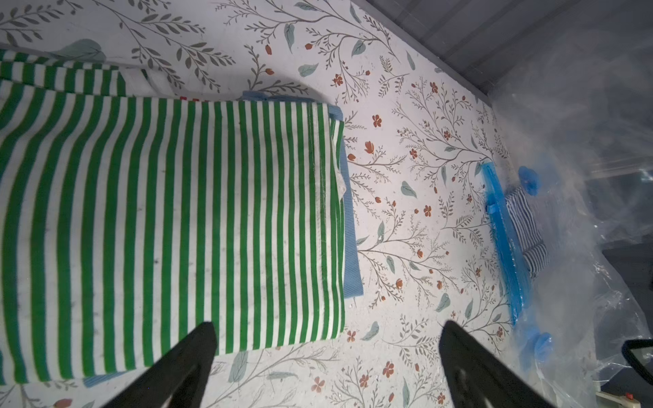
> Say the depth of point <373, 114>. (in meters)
0.31 m
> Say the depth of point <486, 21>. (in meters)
0.35 m
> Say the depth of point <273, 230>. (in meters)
0.18 m
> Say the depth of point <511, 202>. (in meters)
0.43 m
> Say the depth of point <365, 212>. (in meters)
0.28 m
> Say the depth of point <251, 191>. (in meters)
0.17 m
